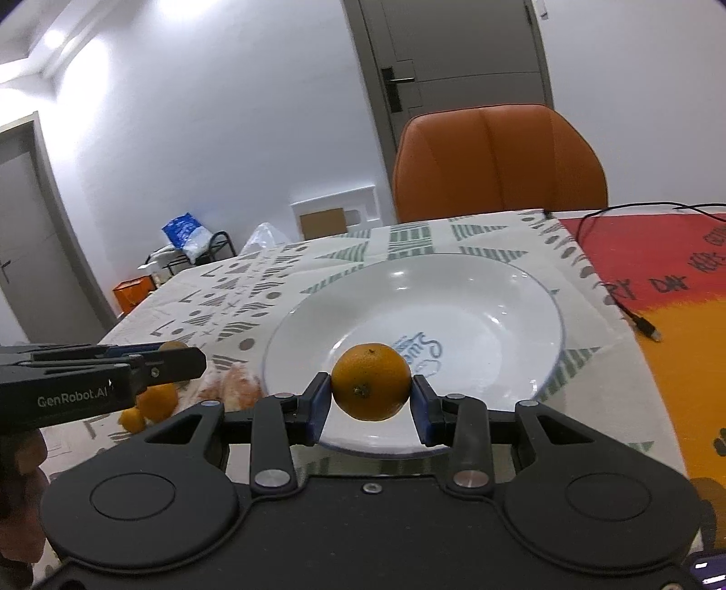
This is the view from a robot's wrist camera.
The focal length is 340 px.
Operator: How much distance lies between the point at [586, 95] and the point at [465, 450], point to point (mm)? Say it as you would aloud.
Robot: One thousand four hundred twenty-nine millimetres
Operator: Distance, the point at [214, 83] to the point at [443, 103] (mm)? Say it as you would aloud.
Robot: One thousand two hundred two millimetres
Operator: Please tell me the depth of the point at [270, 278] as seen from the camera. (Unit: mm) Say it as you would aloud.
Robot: Four hundred thirty-four millimetres
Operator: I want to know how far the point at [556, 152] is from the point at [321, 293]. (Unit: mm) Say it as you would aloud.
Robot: Six hundred twenty-four millimetres
